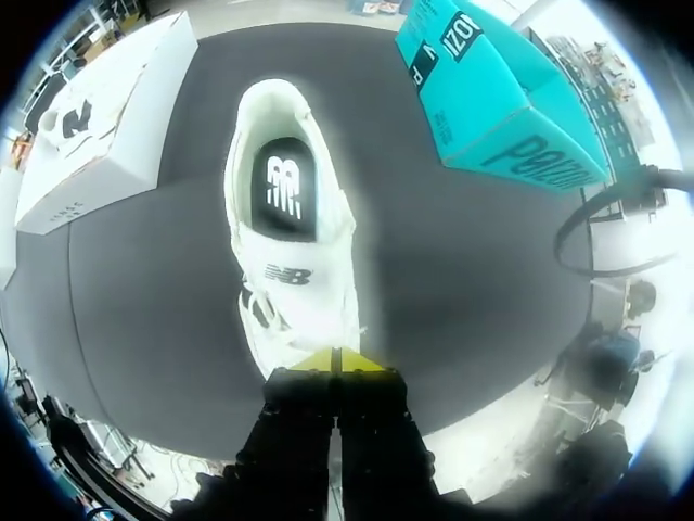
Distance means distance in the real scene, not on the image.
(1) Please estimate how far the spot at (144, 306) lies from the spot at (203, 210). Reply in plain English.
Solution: Somewhere around 14.0 cm.
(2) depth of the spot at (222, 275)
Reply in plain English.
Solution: Approximately 21.5 cm.
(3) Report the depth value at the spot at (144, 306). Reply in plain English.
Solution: The camera is 19.6 cm from the spot at (144, 306).
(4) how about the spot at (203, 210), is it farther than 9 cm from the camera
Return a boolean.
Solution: true
